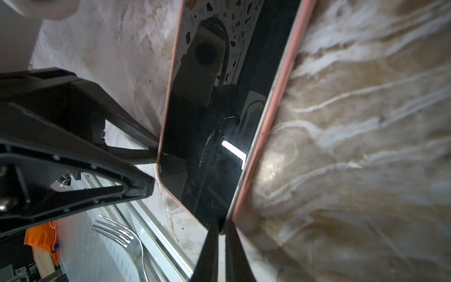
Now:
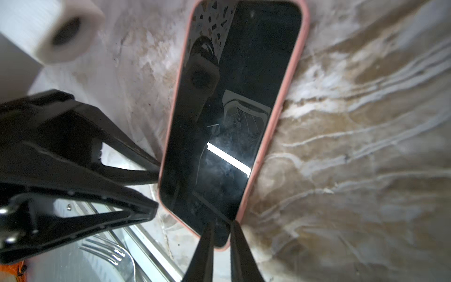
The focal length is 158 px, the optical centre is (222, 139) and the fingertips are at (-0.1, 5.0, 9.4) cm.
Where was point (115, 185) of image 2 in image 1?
[106, 154]
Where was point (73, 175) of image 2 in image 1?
[60, 140]
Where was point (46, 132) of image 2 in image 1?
[43, 102]
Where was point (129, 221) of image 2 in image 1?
[124, 197]
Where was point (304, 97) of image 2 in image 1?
[323, 46]
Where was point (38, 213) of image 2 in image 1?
[29, 181]
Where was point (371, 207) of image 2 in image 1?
[416, 184]
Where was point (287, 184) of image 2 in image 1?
[300, 158]
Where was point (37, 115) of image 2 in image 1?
[32, 83]
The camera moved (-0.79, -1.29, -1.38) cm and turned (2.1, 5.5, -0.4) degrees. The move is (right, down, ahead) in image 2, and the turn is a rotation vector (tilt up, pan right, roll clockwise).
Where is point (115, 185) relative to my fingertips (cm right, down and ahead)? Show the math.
Same point in image 1: (106, 154)
Lens distortion: small
With the camera's turn undone = (106, 154) rotated by (-2.1, -5.5, 0.4) degrees = (80, 160)
Shift in x = 80 - 115 = -35 px
Pixels from centre = 80 - 222 = -142 px
Depth = (focal length × move right - pixels from centre × move ahead) / shift = (158 × (-0.79) - (-142) × (-1.38)) / (-35) = (-124.82 - 195.96) / (-35) = -320.78 / (-35) = 9.2 cm
Right of the camera ≈ -6.2 cm
Down from the camera ≈ 2.5 cm
From the fingertips = (right, down, depth) - fingertips = (-6.2, 2.5, 9.2) - (-0.1, 5.0, 9.4) = (-6.1, -2.5, -0.2) cm
Between the fingers? no
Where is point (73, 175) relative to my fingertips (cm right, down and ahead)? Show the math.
Same point in image 1: (60, 140)
Lens distortion: small
With the camera's turn undone = (60, 140) rotated by (-2.1, -5.5, 0.4) degrees = (25, 145)
Shift in x = 25 - 73 = -48 px
Pixels from centre = 25 - 222 = -197 px
Depth = (focal length × move right - pixels from centre × move ahead) / shift = (158 × (-0.79) - (-197) × (-1.38)) / (-48) = (-124.82 - 271.86) / (-48) = -396.68 / (-48) = 8.3 cm
Right of the camera ≈ -7.8 cm
Down from the camera ≈ 1.7 cm
From the fingertips = (right, down, depth) - fingertips = (-7.8, 1.7, 8.3) - (-0.1, 5.0, 9.4) = (-7.7, -3.3, -1.1) cm
Between the fingers? no
